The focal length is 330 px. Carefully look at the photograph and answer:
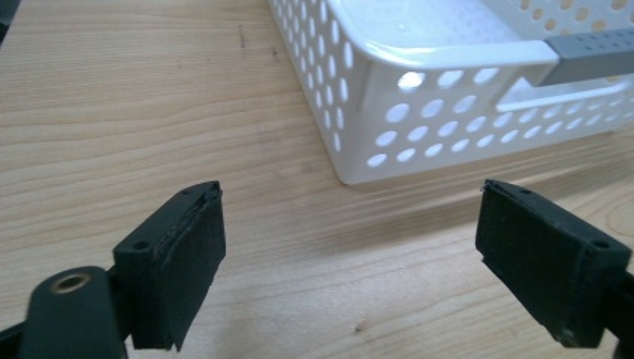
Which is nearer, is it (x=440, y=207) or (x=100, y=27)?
(x=440, y=207)

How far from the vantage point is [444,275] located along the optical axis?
0.475 feet

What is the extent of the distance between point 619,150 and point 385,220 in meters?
0.167

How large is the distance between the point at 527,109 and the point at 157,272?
163 mm

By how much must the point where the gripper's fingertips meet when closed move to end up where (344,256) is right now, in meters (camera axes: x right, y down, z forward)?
(0.003, 0.027, 0.032)

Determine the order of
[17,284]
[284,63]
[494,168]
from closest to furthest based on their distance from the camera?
[17,284]
[494,168]
[284,63]

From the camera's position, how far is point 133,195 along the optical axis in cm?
15.4

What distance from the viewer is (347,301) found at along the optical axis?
134mm

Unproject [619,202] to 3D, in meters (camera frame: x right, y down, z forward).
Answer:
(0.167, 0.013, 0.178)

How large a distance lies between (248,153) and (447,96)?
102 millimetres

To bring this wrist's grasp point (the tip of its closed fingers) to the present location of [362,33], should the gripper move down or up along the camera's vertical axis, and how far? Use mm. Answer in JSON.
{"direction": "up", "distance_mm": 53}

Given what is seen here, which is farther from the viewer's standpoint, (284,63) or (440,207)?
(284,63)

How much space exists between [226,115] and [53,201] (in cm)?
9.3

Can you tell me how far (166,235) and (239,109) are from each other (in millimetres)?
137

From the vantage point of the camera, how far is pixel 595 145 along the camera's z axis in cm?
20.3

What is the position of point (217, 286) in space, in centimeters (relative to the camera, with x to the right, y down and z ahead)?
(-4.1, 4.4, 13.3)

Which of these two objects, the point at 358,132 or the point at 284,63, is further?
the point at 284,63

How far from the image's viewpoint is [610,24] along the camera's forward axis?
20.5 centimetres

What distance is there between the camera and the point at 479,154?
17.4 centimetres

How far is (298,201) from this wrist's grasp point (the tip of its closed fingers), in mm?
50

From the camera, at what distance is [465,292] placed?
14.1 cm

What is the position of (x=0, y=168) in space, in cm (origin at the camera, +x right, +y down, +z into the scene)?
(-15.3, -0.6, 15.6)

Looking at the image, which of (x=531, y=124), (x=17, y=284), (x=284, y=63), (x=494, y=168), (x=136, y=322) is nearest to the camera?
(x=136, y=322)

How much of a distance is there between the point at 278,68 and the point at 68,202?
14.2 centimetres

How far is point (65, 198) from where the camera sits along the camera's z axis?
0.150m

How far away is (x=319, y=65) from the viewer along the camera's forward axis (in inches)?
6.09

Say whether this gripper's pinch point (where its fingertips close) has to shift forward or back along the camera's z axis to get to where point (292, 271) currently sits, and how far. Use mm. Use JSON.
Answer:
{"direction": "forward", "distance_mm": 26}
